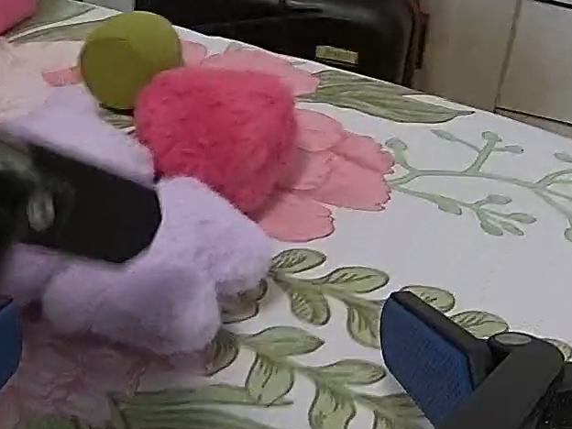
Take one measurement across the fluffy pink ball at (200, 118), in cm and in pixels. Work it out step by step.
Actual span ≈ 5.7 cm
Endpoints: (142, 93), (291, 158)
Span in the image = √((291 - 142)² + (158 - 93)²) = 163 px
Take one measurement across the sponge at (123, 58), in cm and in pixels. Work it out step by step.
Actual span ≈ 4.3 cm
Endpoints: (89, 91), (165, 19)
Span in the image = √((165 - 89)² + (91 - 19)²) = 105 px
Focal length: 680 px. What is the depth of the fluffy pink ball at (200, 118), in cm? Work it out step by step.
Distance = focal length × actual span / span in the image = 680 × 5.7 / 163 = 23.8 cm
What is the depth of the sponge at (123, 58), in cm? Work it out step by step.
Distance = focal length × actual span / span in the image = 680 × 4.3 / 105 = 27.8 cm
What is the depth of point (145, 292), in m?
0.16
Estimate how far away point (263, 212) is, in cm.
23.0
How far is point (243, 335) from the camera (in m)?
0.18
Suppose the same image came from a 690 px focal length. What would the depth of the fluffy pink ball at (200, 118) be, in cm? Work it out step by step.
Distance = focal length × actual span / span in the image = 690 × 5.7 / 163 = 24.1 cm
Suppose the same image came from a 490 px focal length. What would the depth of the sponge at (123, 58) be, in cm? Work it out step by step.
Distance = focal length × actual span / span in the image = 490 × 4.3 / 105 = 20.1 cm
